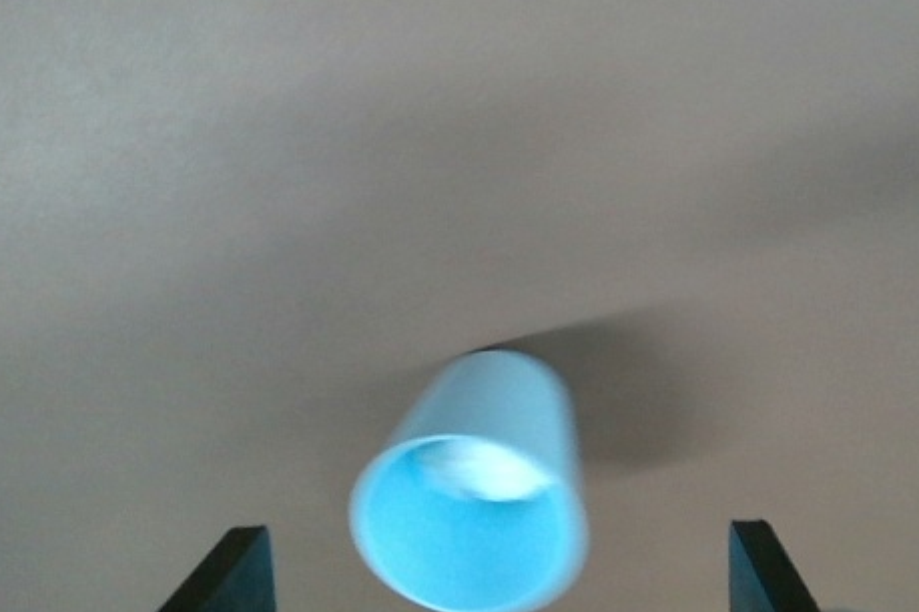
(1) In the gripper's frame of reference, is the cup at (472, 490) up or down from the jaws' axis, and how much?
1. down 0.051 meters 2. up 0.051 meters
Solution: 1
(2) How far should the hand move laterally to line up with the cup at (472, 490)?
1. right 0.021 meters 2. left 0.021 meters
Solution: 2
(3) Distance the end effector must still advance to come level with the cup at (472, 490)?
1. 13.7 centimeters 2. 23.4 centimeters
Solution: 1
